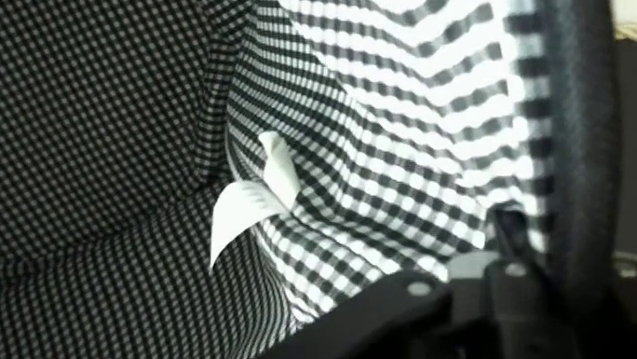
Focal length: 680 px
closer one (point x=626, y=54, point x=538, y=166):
point x=538, y=166
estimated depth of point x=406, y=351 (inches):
4.4
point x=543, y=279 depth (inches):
4.9
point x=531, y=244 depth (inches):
5.3
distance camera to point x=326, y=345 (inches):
4.2
